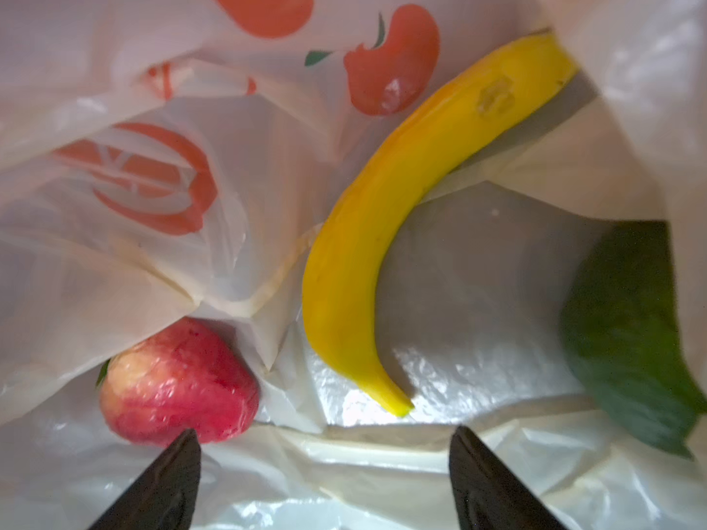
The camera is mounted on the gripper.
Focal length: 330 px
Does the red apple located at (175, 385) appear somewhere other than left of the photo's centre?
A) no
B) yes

A

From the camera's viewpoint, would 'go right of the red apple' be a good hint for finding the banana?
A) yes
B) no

A

